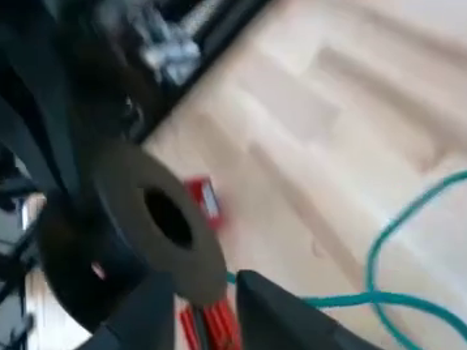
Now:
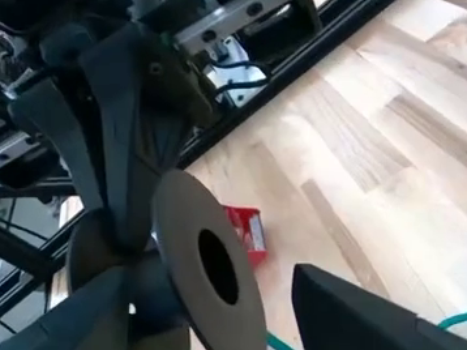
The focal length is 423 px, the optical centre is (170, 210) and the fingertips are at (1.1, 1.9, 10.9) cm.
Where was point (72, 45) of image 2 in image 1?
out of view
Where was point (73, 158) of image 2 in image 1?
[23, 150]
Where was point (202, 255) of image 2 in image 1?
[150, 207]
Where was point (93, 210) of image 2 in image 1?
[51, 195]
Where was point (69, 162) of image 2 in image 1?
[22, 156]
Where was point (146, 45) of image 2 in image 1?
[65, 32]
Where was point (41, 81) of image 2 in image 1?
out of view
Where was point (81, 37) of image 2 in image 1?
[1, 33]
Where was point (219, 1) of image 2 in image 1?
out of view
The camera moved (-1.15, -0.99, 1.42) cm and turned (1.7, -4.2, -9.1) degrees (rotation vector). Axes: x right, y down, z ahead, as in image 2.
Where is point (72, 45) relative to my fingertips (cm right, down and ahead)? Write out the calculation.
Same point in image 1: out of view, so can't triangulate
Depth by eye ≈ 17.5 cm
Right of the camera = (x − centre x) × depth ÷ focal length = (72 − 170) × 17.5 ÷ 423 = -4.1 cm
Down from the camera = (y − centre y) × depth ÷ focal length = (45 − 210) × 17.5 ÷ 423 = -6.8 cm
Offset = (right, down, depth) − fingertips = (-4.1, -6.8, 17.5) − (1.1, 1.9, 10.9) = (-5.2, -8.7, 6.6) cm
Is that point where the fingertips would close? no
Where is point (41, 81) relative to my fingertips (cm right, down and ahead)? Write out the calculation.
Same point in image 1: out of view, so can't triangulate
Depth by eye ≈ 17.2 cm
Right of the camera = (x − centre x) × depth ÷ focal length = (41 − 170) × 17.2 ÷ 423 = -5.2 cm
Down from the camera = (y − centre y) × depth ÷ focal length = (81 − 210) × 17.2 ÷ 423 = -5.2 cm
Offset = (right, down, depth) − fingertips = (-5.2, -5.2, 17.2) − (1.1, 1.9, 10.9) = (-6.3, -7.1, 6.3) cm
Is that point where the fingertips would close? no
